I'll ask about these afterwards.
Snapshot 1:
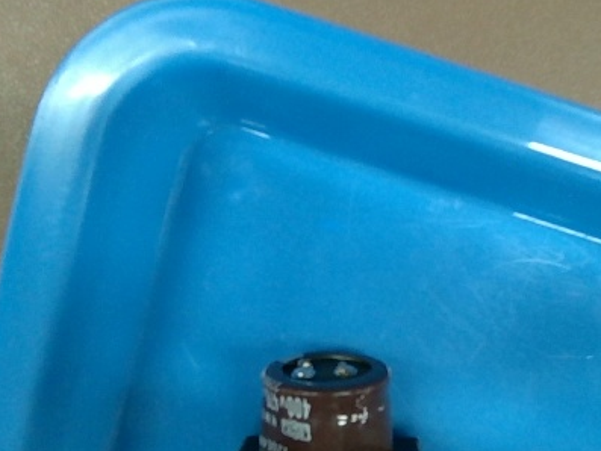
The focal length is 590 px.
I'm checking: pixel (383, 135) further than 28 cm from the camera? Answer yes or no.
No

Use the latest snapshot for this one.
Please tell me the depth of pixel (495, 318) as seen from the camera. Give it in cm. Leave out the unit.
14.8

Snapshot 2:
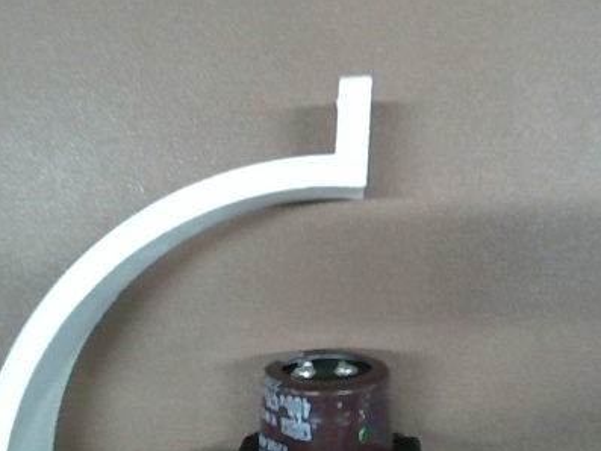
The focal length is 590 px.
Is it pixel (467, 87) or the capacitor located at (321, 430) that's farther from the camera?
pixel (467, 87)

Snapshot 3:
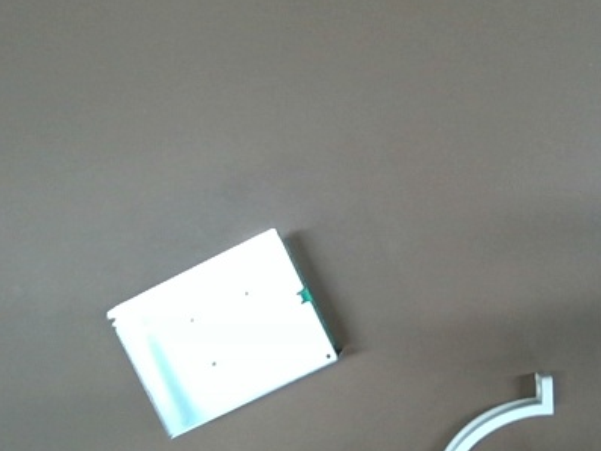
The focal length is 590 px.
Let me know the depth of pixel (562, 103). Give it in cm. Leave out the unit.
40.2

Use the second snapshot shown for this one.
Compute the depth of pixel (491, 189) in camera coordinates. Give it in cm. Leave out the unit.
15.3

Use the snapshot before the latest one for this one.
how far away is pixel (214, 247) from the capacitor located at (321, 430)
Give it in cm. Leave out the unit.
5.6

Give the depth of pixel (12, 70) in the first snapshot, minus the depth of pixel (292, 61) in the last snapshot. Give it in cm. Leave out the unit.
-27.8

